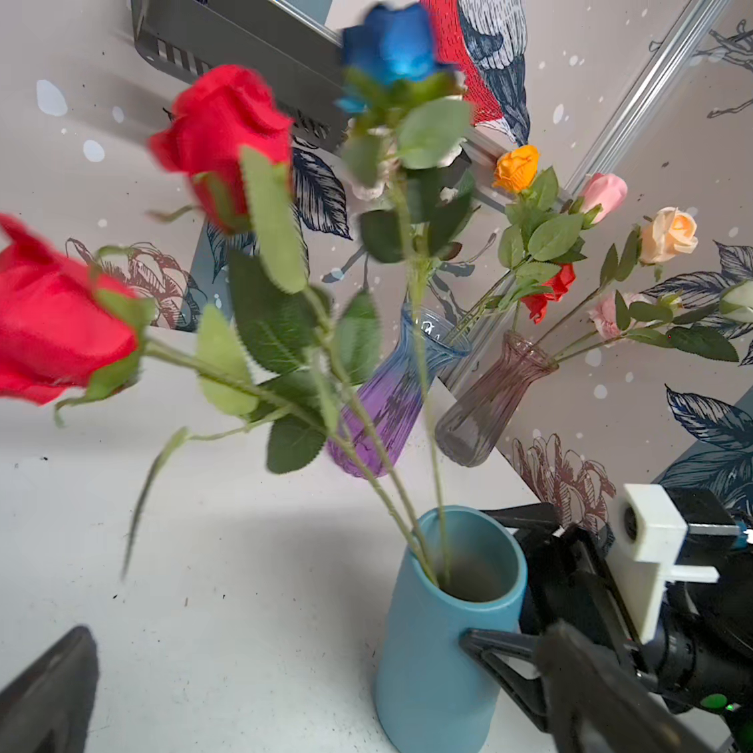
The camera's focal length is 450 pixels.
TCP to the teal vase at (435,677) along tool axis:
12.1 cm
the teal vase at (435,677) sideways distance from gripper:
7.9 cm right
